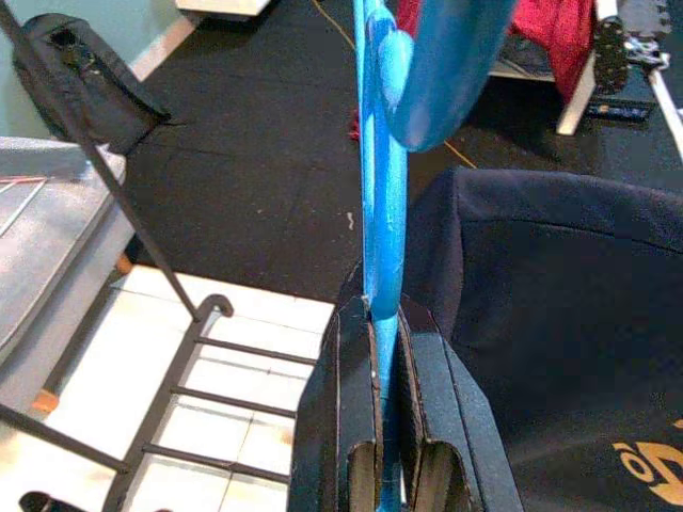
What's the distance to the spot at pixel (657,466) from the camera position?
=> Somewhere near 20.1 cm.
Distance of the spot at pixel (485,408) from the lens?
=> The depth is 7.2 cm.
What's the length of the vector from the spot at pixel (622,66) to the spot at pixel (601,38)?
=> Close to 7.6 cm.
What's the depth to the spot at pixel (622,66)?
=> The spot at pixel (622,66) sits about 92.6 cm away.
Can you tell how far the spot at pixel (109,228) is from the camera?
=> It's 89.6 cm away.
Checking: how far is the spot at pixel (601,38) from my camera right now?
=> Close to 93.1 cm.
Range to the spot at pixel (176,416)?
=> 85.4 cm, roughly.
